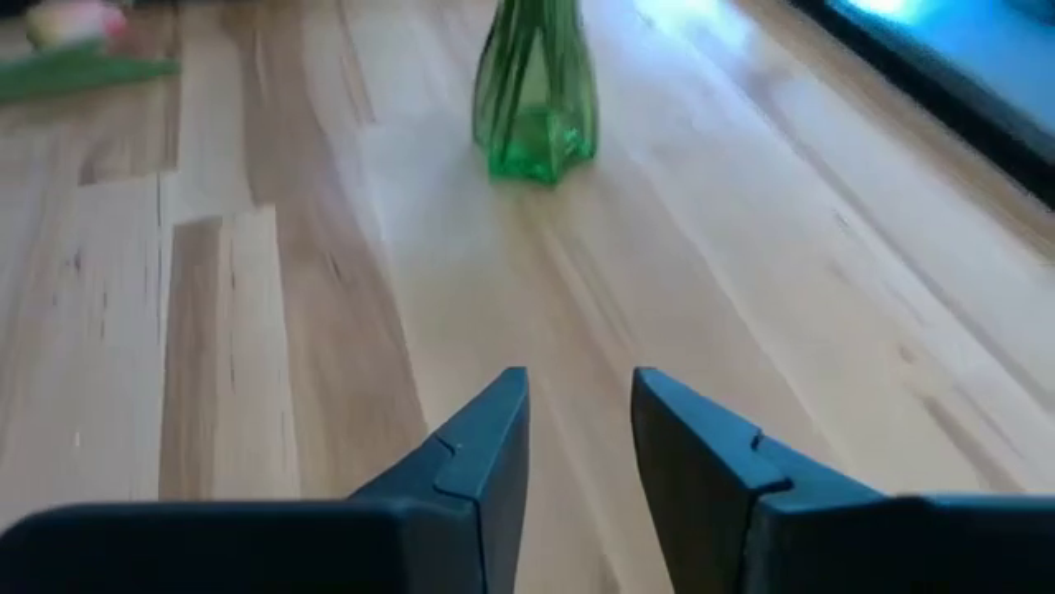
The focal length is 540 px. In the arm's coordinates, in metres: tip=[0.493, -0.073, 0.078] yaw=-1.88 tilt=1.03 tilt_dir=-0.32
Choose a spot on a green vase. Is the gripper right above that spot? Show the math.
Green vase: at (531, 99)
Spot straight below the gripper: (565, 511)
Gap right in the picture ≈ -0.013 m
Gap up in the picture ≈ 0.166 m
Picture right, in the arm's axes = (cos(yaw), sin(yaw)) = (cos(-1.88), sin(-1.88)) = (-0.304, -0.953)
Picture up, in the arm's axes = (-sin(yaw), cos(yaw)) = (0.953, -0.304)
Move = gap right × picture right + gap up × picture up = -0.013 × (-0.304, -0.953) + 0.166 × (0.953, -0.304) = (0.162, -0.038) m
Goal = tip + move = (0.493, -0.073) + (0.162, -0.038) = (0.655, -0.111) m
Distance to move = √(0.162² + (-0.038)²) = 0.166 m
Lined up (within 0.02 m)? 0.166 ≥ 0.02, so no
